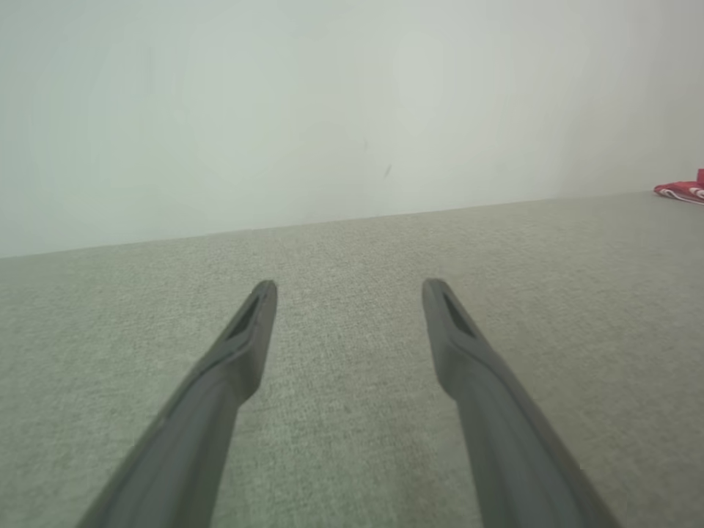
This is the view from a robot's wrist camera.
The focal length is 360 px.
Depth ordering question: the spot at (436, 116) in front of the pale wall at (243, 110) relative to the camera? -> No.
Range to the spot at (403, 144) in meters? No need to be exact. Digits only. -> 0.49
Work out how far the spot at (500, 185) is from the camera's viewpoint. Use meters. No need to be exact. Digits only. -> 0.56
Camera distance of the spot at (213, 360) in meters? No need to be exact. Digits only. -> 0.07
